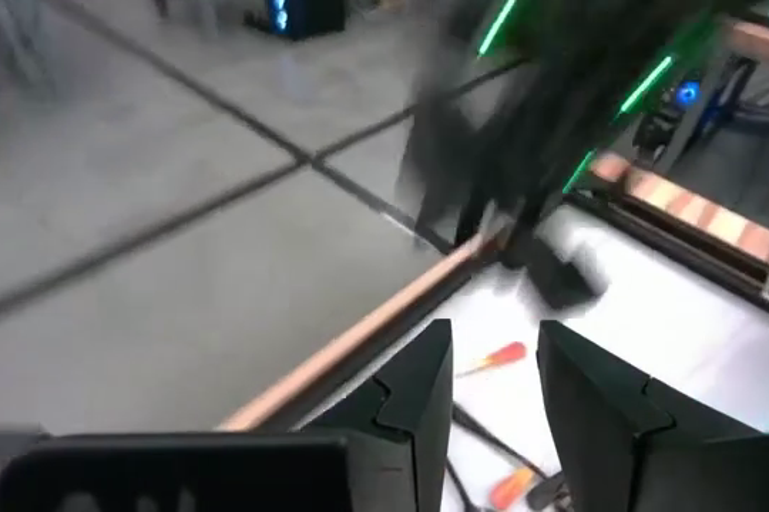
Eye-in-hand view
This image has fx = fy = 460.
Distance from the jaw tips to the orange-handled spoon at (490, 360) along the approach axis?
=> 31 centimetres
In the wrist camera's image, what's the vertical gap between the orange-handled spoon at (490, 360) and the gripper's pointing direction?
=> down: 20 centimetres
